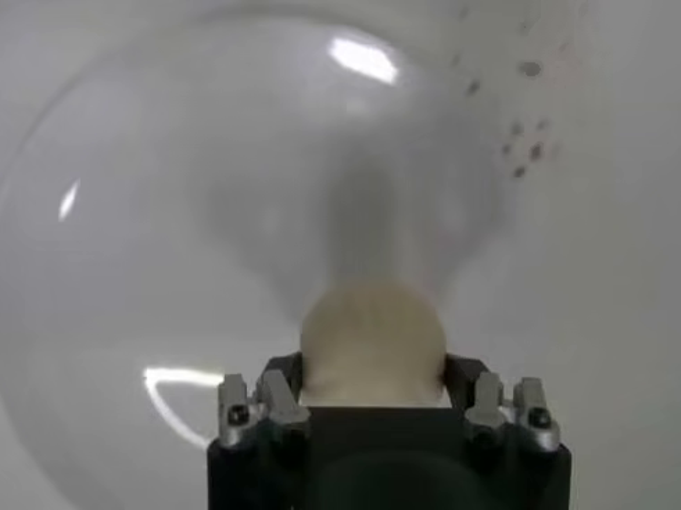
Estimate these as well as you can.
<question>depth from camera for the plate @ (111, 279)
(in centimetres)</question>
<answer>roughly 27.8 cm</answer>
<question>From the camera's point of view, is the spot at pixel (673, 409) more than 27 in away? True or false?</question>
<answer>false</answer>
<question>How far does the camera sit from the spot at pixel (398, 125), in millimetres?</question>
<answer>roughly 284 mm</answer>
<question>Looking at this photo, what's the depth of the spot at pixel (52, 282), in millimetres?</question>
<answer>roughly 271 mm</answer>
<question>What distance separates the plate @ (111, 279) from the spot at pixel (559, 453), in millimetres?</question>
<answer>roughly 254 mm</answer>
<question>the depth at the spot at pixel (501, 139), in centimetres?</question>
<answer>roughly 30.0 cm</answer>
